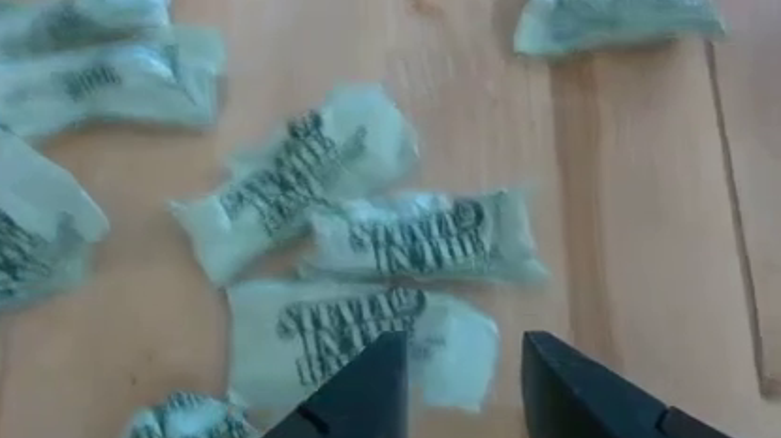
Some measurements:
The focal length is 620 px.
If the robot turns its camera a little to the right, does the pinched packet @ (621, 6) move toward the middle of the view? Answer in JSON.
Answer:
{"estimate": "yes"}
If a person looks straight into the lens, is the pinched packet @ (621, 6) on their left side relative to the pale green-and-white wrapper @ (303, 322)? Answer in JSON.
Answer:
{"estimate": "yes"}
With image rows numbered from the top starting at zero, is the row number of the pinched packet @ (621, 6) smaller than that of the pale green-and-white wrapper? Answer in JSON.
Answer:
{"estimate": "yes"}
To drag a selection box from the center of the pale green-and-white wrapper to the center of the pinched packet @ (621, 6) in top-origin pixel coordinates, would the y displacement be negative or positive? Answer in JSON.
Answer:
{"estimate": "negative"}
